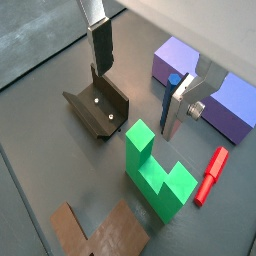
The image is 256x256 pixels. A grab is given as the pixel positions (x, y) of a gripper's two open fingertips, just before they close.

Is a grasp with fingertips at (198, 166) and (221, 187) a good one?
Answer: Yes

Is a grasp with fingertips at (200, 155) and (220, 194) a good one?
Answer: Yes

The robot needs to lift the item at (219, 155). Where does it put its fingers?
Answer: [[198, 166], [221, 187]]

